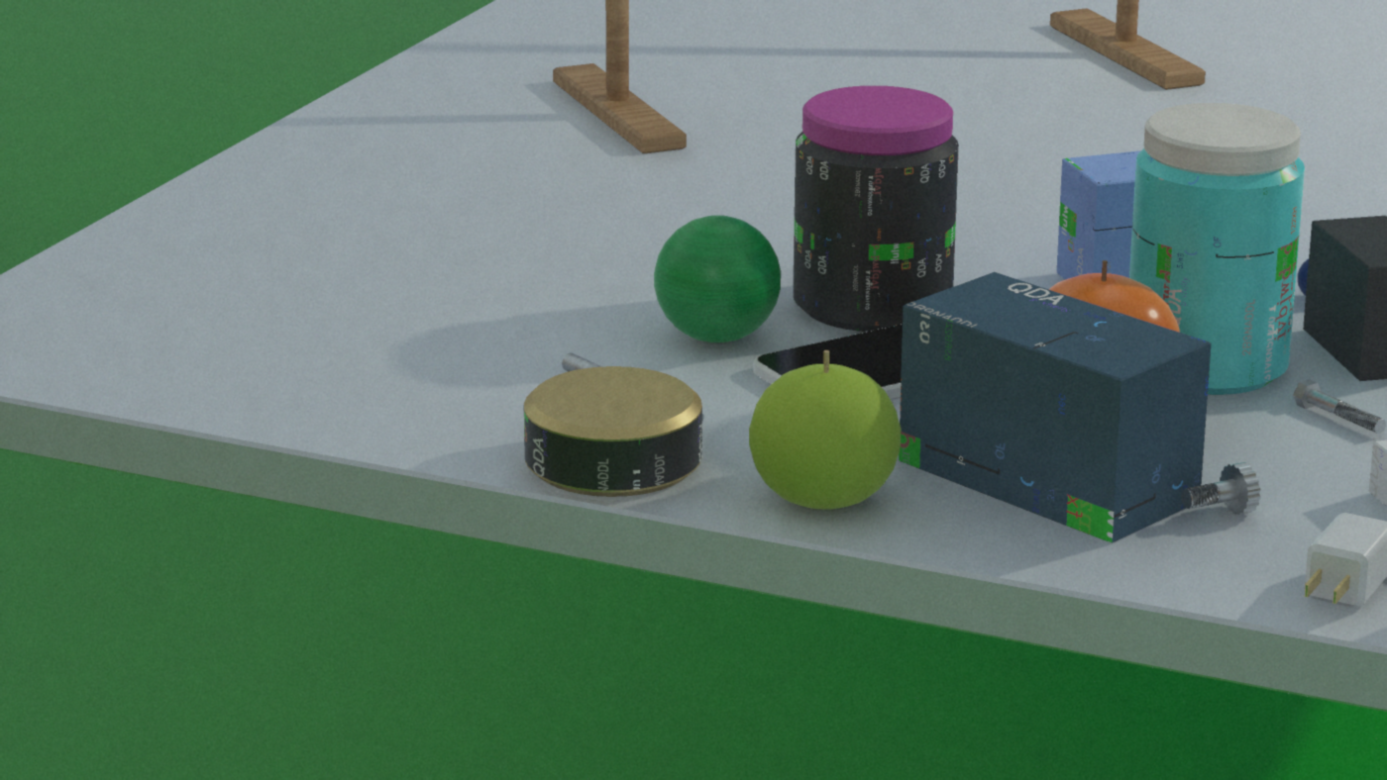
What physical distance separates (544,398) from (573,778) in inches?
39.94

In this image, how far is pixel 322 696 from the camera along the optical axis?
8.635ft

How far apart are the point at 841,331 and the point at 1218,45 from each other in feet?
2.001

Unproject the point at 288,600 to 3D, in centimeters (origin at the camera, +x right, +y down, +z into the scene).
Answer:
(-34.9, 18.2, 279.5)

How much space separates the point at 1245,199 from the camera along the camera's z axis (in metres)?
1.592

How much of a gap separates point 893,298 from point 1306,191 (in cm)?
35.4

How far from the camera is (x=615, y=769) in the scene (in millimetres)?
2521

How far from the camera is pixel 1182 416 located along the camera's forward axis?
1.484 metres

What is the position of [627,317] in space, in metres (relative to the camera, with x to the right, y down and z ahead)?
(-0.035, -0.039, 1.735)

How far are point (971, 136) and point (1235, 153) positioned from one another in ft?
1.491

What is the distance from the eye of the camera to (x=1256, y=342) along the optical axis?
5.331ft

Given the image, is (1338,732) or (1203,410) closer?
(1203,410)

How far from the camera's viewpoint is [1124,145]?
79.29 inches

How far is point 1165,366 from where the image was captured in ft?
4.801

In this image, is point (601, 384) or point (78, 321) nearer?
point (601, 384)

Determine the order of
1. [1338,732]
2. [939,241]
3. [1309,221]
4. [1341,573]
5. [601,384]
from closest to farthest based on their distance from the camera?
1. [1341,573]
2. [601,384]
3. [939,241]
4. [1309,221]
5. [1338,732]

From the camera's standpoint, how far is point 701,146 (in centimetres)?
200.9

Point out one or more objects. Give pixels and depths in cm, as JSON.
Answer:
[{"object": "box", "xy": [1349, 293], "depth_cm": 165.7}, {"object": "plug", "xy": [1347, 560], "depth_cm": 140.4}]
